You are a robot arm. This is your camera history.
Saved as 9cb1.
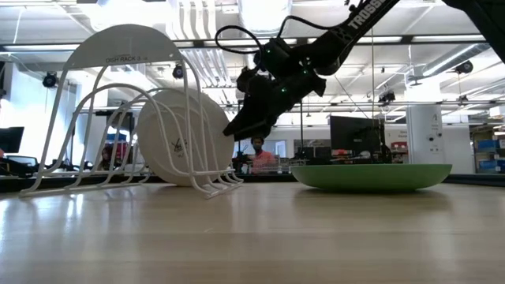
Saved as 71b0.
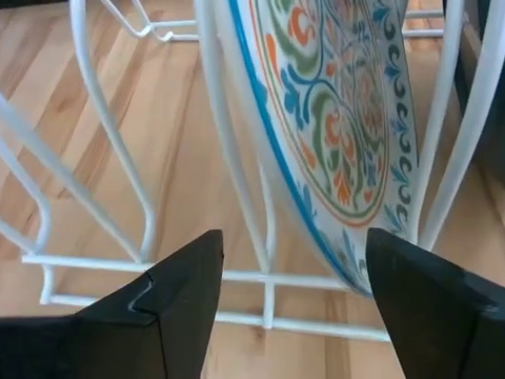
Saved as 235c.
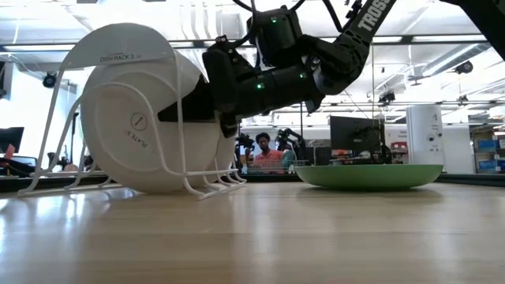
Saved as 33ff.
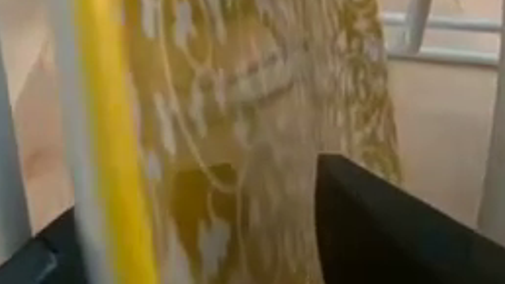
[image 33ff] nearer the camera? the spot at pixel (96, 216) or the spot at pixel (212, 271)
Looks like the spot at pixel (96, 216).
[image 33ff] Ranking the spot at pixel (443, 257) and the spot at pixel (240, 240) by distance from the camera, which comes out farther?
The spot at pixel (240, 240) is further.
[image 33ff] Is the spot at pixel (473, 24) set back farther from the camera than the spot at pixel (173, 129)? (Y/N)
Y
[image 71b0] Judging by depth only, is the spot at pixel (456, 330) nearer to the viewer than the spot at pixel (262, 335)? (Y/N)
Y
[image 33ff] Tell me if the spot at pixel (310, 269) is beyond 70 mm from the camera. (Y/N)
Y
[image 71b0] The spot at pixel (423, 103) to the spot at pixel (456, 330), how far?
The distance is about 217 mm.
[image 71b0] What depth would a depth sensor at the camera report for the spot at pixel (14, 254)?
That's 241 mm.
